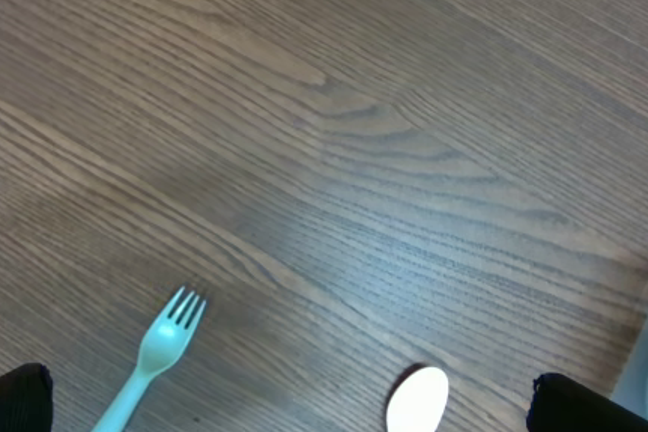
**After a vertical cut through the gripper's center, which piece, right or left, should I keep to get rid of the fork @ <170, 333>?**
right

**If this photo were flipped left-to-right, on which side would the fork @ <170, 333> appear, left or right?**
right

